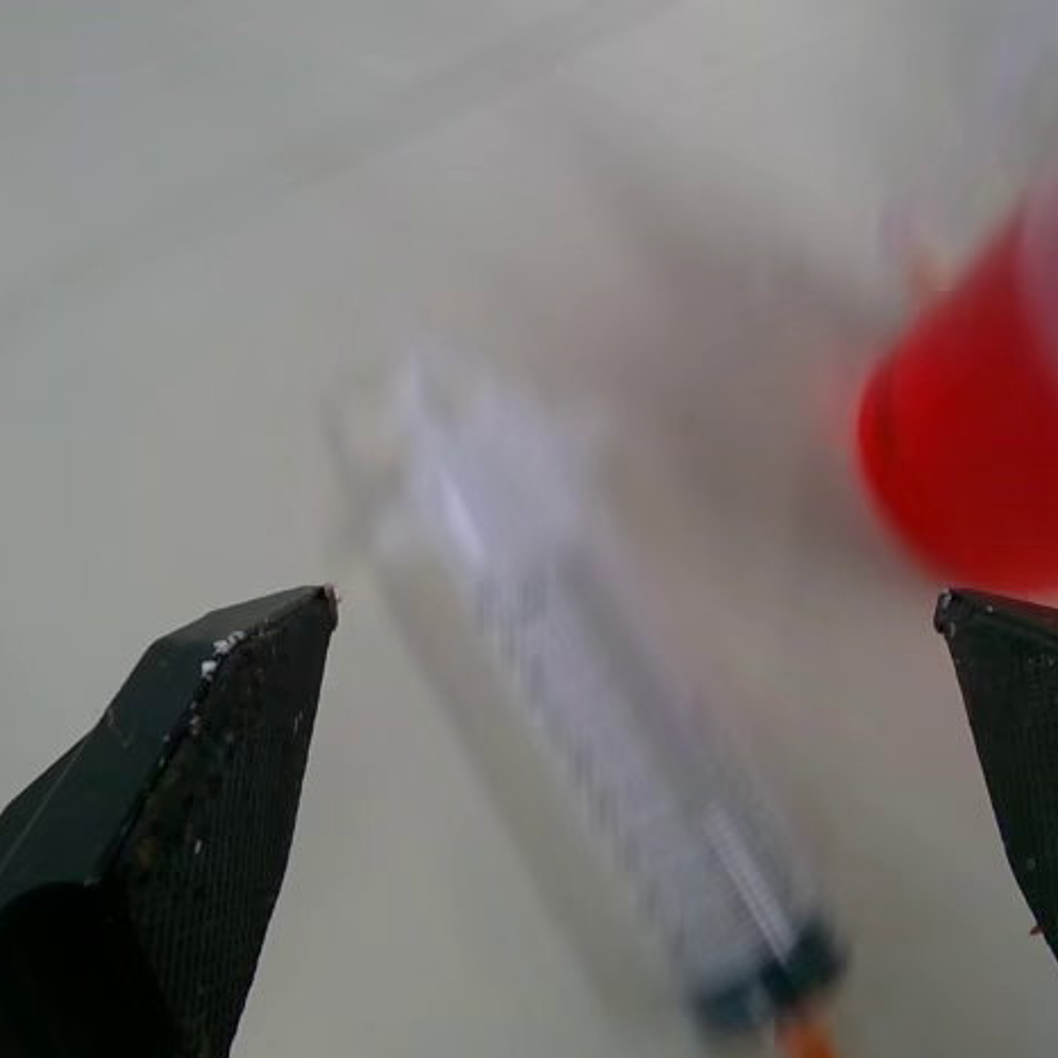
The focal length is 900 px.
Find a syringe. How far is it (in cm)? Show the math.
Location: (679, 816)
Opposite edges: (566, 770), (696, 696)
Span in pixels = √((696 − 566)² + (770 − 696)²) = 150 px
Physical span ≈ 2.9 cm
Distance from the camera = focal length × physical span ÷ span in pixels = 900 × 2.9 ÷ 150 = 17.4 cm
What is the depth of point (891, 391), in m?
0.216
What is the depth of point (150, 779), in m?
0.061
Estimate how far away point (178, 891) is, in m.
0.063
